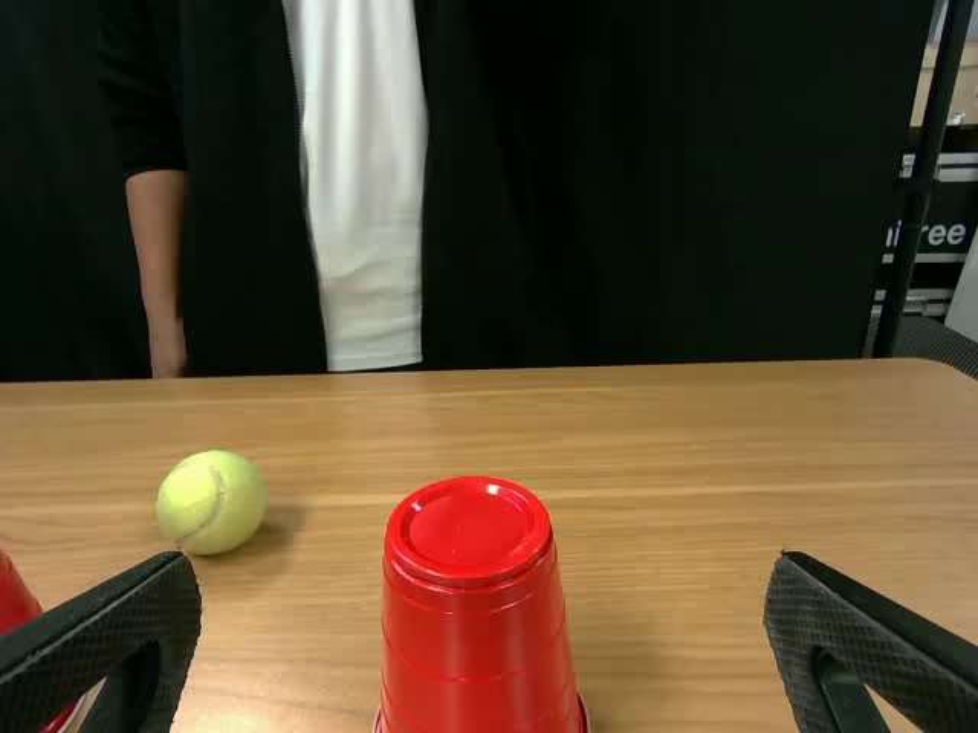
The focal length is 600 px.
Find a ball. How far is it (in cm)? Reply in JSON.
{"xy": [211, 503], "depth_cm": 35.7}
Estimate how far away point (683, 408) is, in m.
0.538
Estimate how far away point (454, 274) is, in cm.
65.0
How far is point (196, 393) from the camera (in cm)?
61.2
